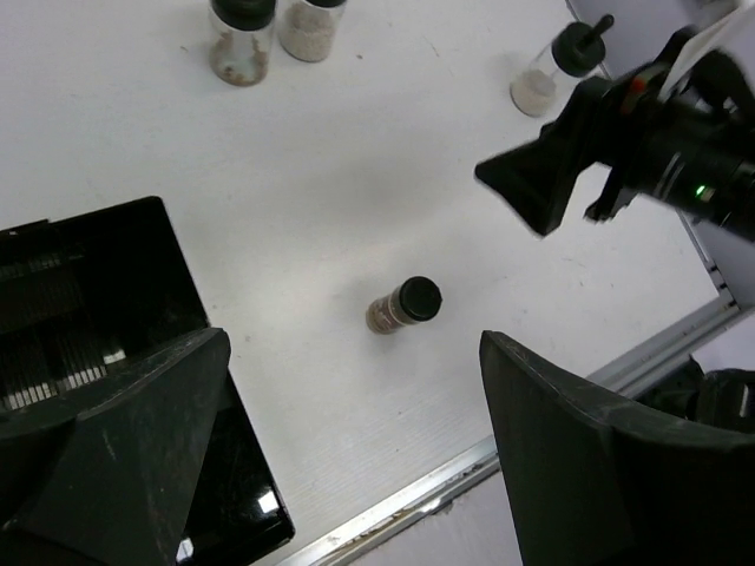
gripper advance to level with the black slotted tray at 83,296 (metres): 0.156
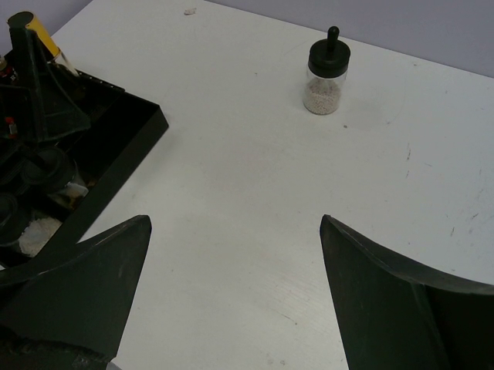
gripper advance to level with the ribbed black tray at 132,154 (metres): 0.272
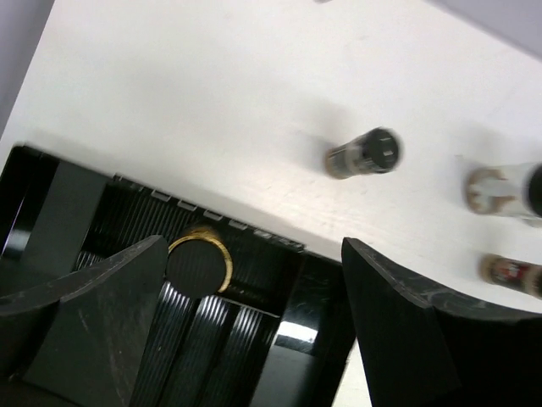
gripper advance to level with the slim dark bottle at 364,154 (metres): 0.148
